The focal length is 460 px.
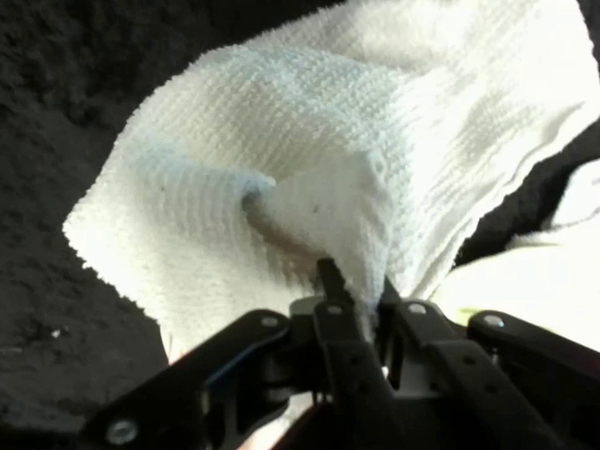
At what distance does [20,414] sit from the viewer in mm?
300

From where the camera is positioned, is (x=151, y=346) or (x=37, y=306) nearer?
(x=37, y=306)

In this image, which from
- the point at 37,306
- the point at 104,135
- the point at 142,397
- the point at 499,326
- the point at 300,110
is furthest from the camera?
the point at 37,306

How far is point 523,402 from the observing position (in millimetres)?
88

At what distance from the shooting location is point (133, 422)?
8.3 centimetres

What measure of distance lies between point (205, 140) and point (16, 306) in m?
0.187

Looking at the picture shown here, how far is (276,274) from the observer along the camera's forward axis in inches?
6.50

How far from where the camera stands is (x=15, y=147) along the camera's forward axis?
23.5 centimetres

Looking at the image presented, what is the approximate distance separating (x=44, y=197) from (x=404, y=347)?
217 mm

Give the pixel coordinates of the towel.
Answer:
(241, 124)

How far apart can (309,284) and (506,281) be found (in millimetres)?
196

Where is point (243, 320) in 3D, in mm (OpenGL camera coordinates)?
(-15, -25, -118)

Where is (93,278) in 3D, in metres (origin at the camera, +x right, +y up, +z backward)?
(-0.127, -0.033, -0.274)

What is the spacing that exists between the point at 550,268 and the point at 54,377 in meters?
0.335

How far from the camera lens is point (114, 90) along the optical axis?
236 mm

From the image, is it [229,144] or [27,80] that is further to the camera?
[27,80]

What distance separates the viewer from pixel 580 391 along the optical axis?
105mm

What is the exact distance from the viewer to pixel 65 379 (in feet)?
0.979
